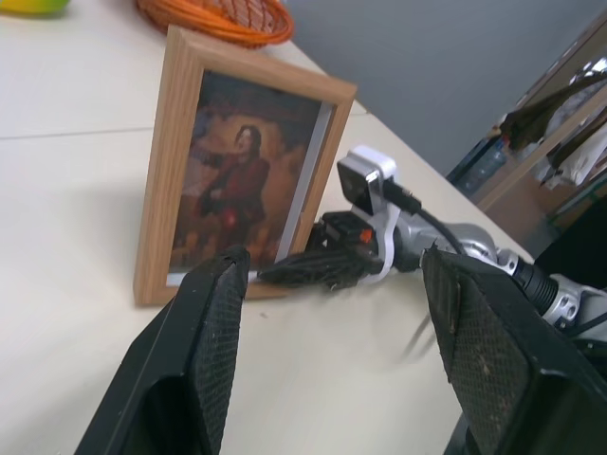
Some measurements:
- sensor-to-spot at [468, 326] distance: 7.7 cm
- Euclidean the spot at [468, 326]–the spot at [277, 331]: 20.1 cm
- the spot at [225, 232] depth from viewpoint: 23.6 cm
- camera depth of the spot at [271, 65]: 19.7 cm
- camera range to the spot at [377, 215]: 28.4 cm
